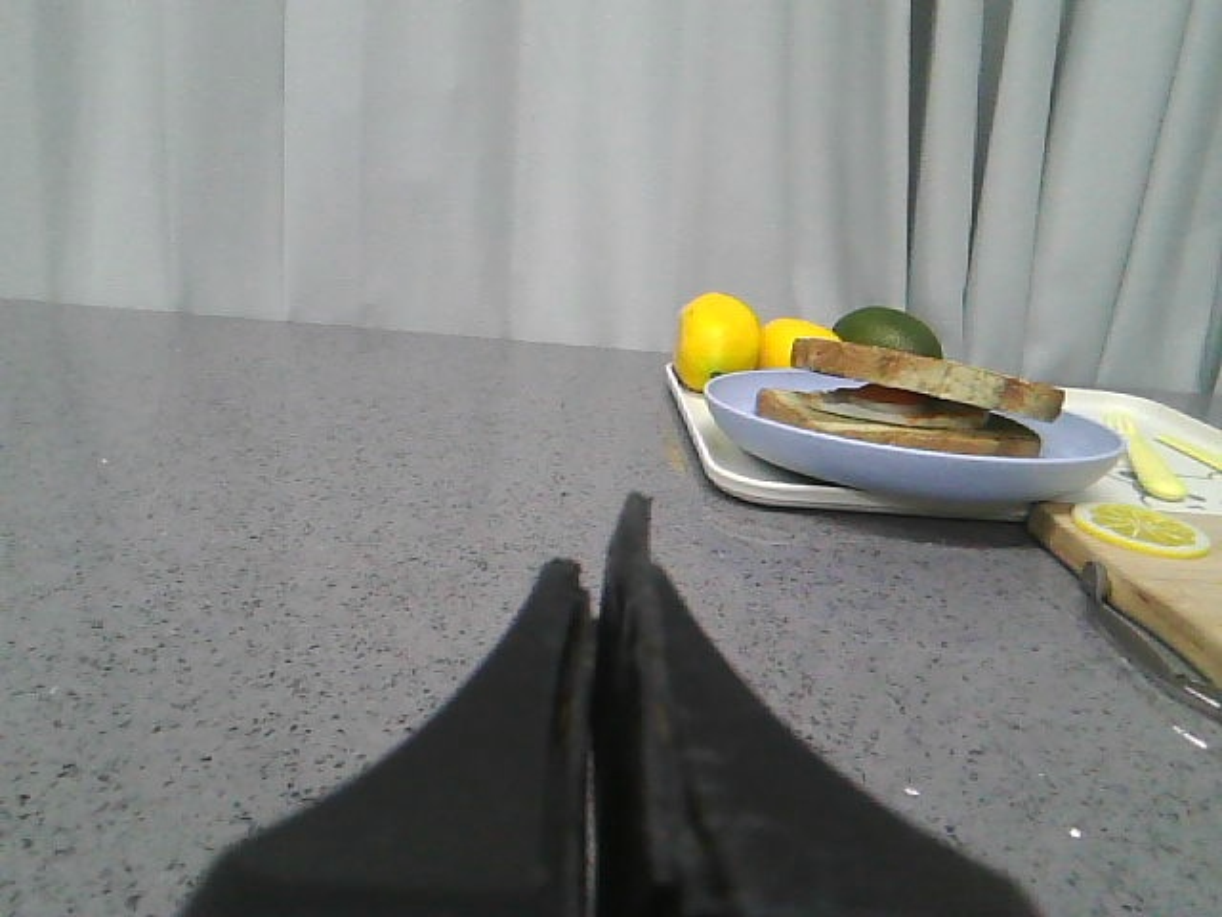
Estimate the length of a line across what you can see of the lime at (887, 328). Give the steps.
Real size: about 7.0 cm
Edges: (838, 319), (936, 337)
Size in pixels = sqrt((936 - 838)^2 + (337 - 319)^2) = 100 px
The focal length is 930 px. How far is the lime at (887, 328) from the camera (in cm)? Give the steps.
Depth = focal length * real size / size in pixels = 930 * 7.0 / 100 = 65.1 cm
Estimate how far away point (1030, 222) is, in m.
0.80
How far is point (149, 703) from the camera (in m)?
0.28
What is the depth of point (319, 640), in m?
0.32
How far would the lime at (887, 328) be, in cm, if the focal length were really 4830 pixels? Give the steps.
Depth = focal length * real size / size in pixels = 4830 * 7.0 / 100 = 338.1 cm
